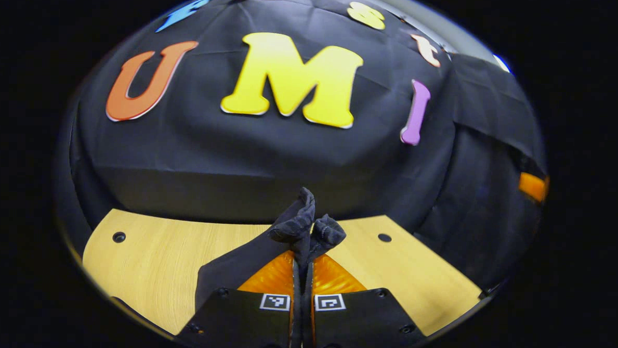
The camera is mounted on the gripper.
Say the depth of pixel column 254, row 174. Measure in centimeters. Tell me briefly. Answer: Approximately 40.5 cm.
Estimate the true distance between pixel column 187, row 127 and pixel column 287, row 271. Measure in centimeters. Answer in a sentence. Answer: My estimate is 41.0 cm.
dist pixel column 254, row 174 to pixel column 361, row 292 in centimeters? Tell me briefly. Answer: 38.9 cm or so.
